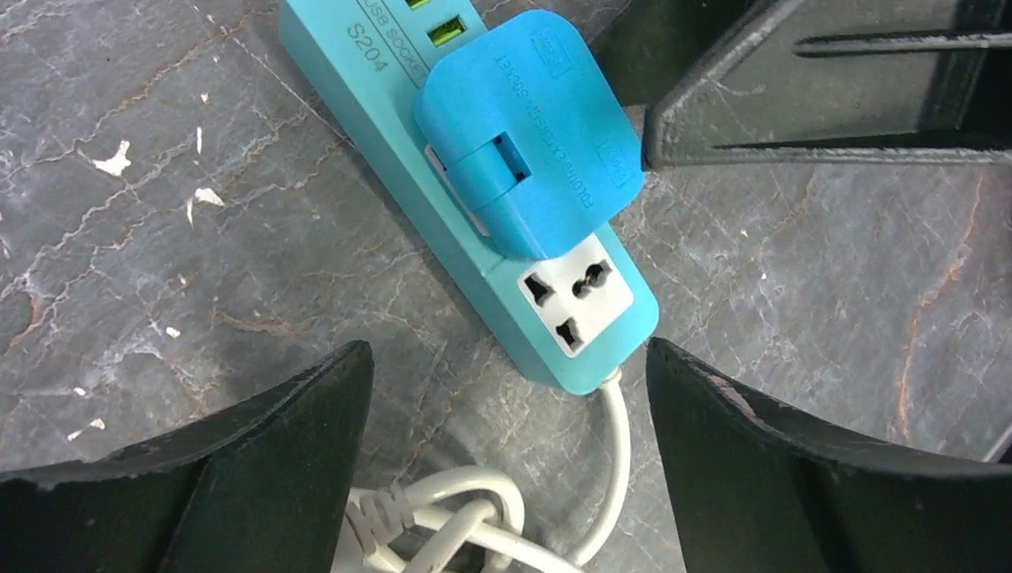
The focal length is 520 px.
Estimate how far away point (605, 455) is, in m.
0.214
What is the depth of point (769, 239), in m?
0.252
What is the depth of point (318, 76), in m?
0.155
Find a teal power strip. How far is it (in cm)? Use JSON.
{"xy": [366, 47], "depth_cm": 14.6}
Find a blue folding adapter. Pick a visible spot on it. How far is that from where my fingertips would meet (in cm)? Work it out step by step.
Where the fingertips would meet: at (507, 352), depth ≈ 14.9 cm
Blue folding adapter: at (479, 114), depth ≈ 14.3 cm
Ahead = object depth - fingertip depth = 14.3 - 14.9 = -0.6 cm
Right of the fingertips ≈ -0.8 cm
Down from the fingertips ≈ -6.7 cm
Distance = sqrt(ahead^2 + right^2 + down^2) = sqrt((-0.6)^2 + (-0.8)^2 + (-6.7)^2) = 6.8 cm
